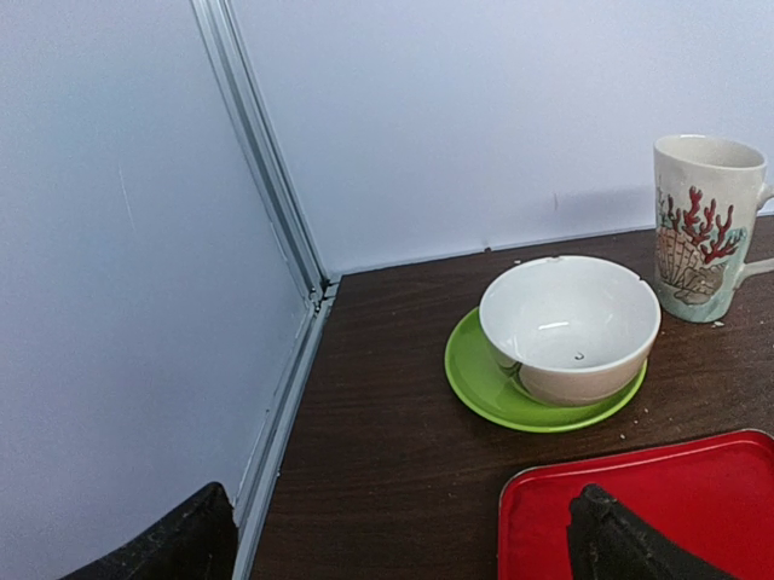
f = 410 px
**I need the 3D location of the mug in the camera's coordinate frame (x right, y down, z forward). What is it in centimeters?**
21.2, -7.7, 21.2

